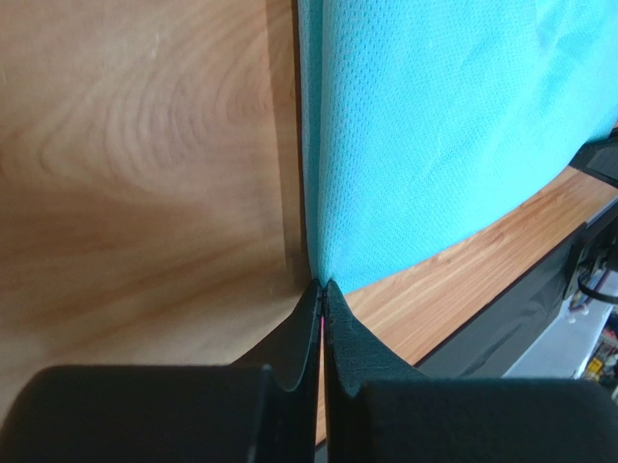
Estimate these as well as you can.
Q1. hey which is further back, the point at (32,128) or the point at (201,243)
A1. point at (201,243)

Q2. hey which is further back, the point at (68,257) or the point at (259,258)
A2. point at (259,258)

Q3. hey which is further back, the point at (376,54) or the point at (19,175)
A3. point at (376,54)

Q4. Find the depth of the point at (379,214). (in centimetres) No need to be exact. Just the number.
A4. 15

